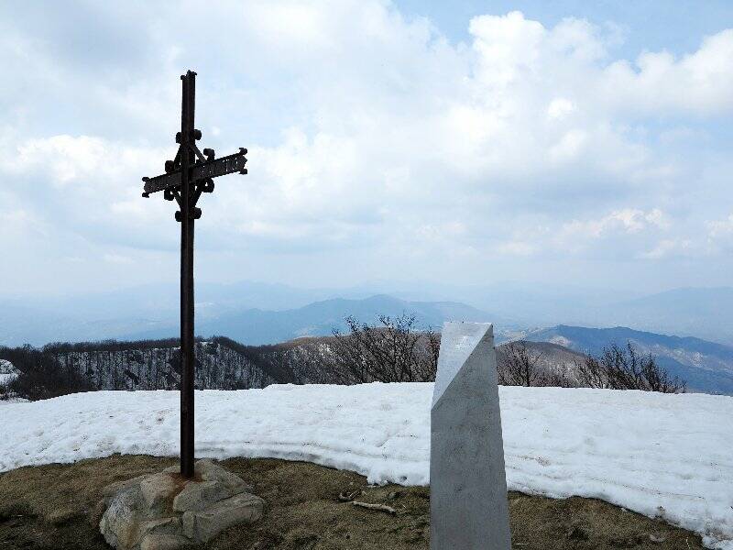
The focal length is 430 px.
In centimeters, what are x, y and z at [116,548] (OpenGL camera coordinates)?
(-355, -389, -614)

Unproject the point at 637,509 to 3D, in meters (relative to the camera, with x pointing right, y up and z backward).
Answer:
(3.90, -3.37, -6.22)

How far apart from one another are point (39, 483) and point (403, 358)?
24683 mm

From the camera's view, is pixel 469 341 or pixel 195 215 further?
pixel 195 215

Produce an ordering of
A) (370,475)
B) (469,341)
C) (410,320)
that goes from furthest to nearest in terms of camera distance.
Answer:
(410,320) → (370,475) → (469,341)

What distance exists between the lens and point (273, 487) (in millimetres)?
7676

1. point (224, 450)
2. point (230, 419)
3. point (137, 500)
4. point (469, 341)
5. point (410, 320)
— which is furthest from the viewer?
point (410, 320)

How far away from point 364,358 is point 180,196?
2707 cm

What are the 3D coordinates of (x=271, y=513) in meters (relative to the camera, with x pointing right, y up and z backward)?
(-1.48, -3.72, -6.73)

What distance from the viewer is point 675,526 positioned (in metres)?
5.82

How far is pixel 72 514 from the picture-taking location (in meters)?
7.19

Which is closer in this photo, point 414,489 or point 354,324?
point 414,489

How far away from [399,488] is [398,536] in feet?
4.85

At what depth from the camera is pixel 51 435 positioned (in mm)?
11391

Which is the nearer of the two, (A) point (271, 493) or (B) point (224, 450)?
(A) point (271, 493)

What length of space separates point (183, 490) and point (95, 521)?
1688 millimetres

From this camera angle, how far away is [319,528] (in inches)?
244

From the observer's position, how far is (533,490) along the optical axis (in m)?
6.93

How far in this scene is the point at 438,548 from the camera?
13.6 feet

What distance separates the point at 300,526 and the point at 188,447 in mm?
2312

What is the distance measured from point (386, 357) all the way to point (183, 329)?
84.4 feet

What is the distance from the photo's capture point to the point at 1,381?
223 feet

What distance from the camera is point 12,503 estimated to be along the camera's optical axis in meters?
7.88
